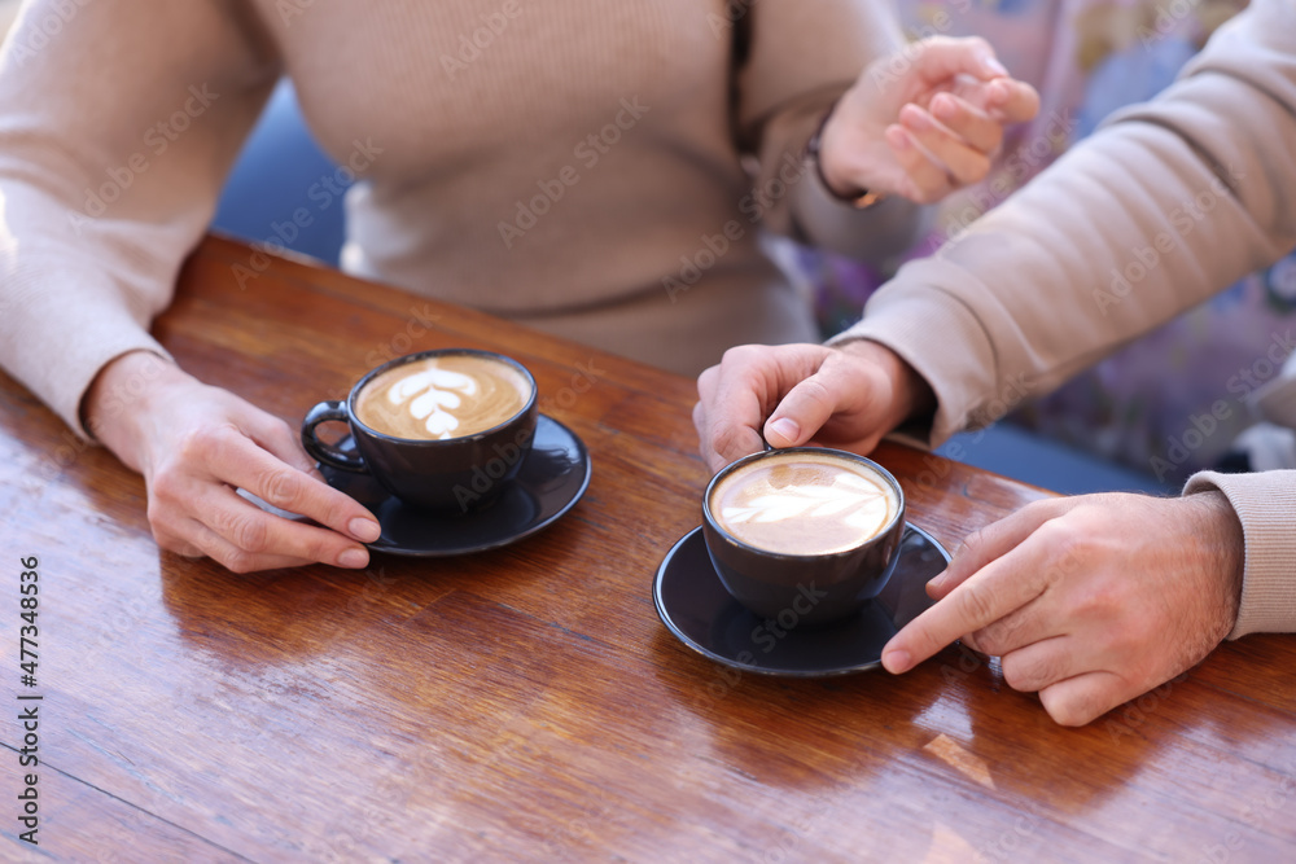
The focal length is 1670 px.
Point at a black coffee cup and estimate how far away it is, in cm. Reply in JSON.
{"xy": [424, 457], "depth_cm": 87.1}
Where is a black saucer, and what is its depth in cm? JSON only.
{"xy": [773, 643], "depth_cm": 80.9}
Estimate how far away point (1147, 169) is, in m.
1.06
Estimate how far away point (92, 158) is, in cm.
115.5
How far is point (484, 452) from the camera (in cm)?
87.9
